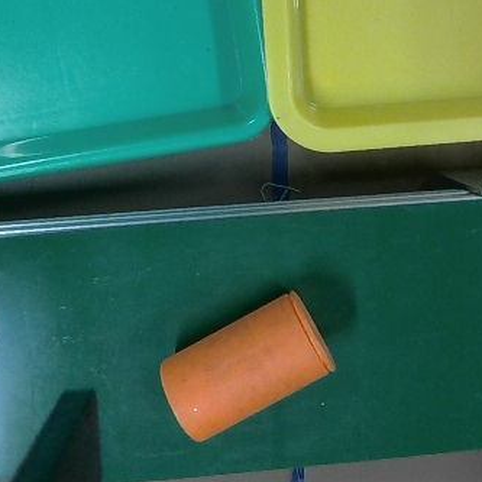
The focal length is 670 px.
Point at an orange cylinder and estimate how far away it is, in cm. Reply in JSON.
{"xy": [269, 353], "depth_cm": 34.1}
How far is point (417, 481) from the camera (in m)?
0.47
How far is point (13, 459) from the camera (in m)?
0.37
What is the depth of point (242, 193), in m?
0.42
